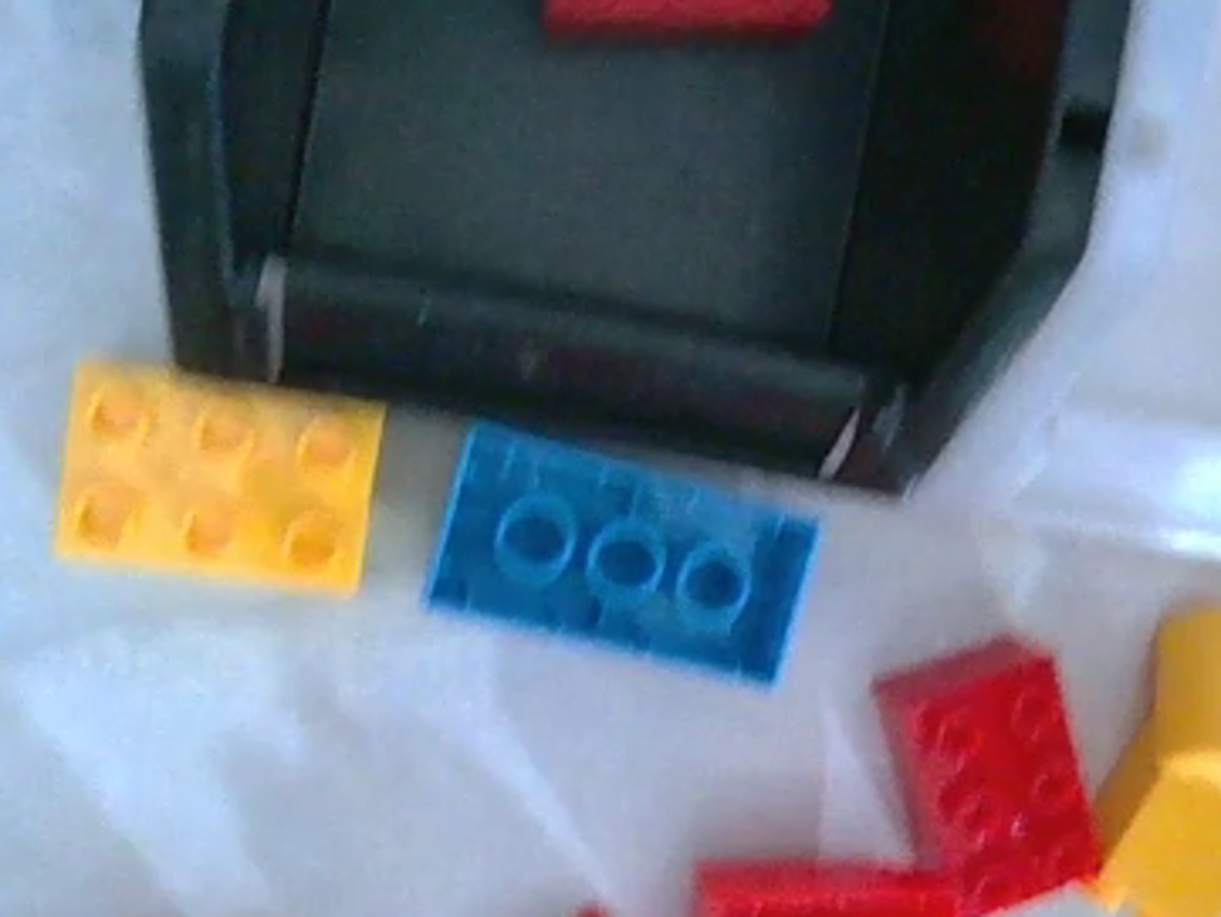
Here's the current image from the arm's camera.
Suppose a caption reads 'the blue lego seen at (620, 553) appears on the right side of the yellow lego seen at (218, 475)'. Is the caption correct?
yes
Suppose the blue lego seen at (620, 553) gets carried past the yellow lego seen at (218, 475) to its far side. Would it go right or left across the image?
left
